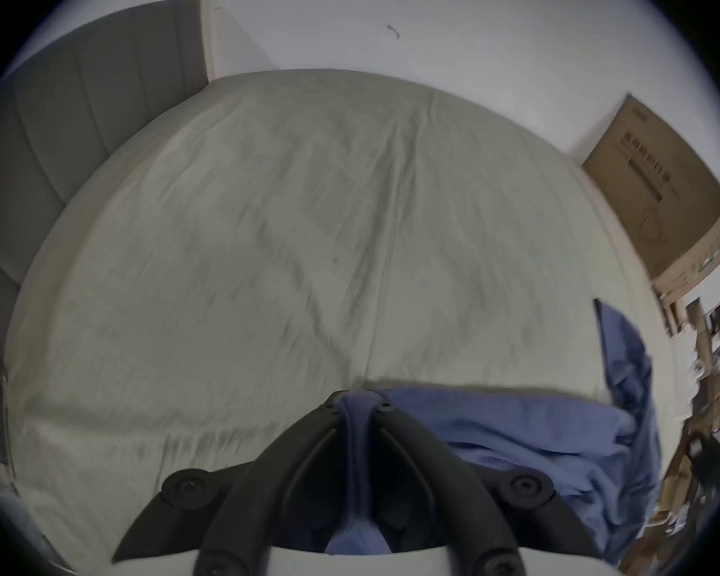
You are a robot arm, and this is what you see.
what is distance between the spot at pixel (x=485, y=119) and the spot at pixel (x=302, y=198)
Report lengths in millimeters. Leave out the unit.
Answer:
601
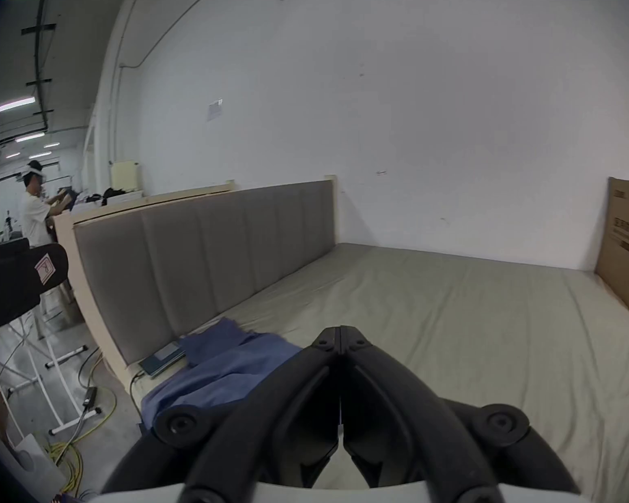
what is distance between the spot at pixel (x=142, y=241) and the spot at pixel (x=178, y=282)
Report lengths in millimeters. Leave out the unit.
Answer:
148
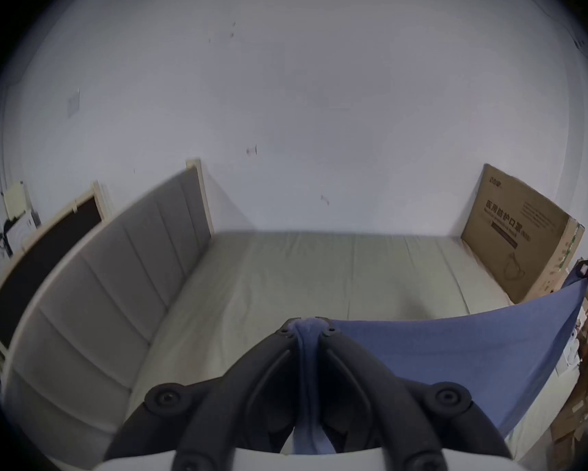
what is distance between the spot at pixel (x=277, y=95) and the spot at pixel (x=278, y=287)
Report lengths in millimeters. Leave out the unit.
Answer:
757
